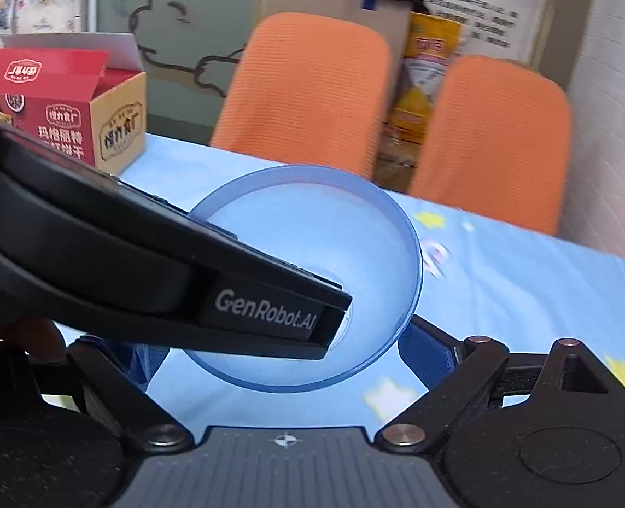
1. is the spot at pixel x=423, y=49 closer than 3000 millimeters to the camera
yes
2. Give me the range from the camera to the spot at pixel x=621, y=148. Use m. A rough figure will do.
roughly 0.77 meters
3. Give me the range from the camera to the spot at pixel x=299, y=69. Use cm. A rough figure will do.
roughly 85 centimeters
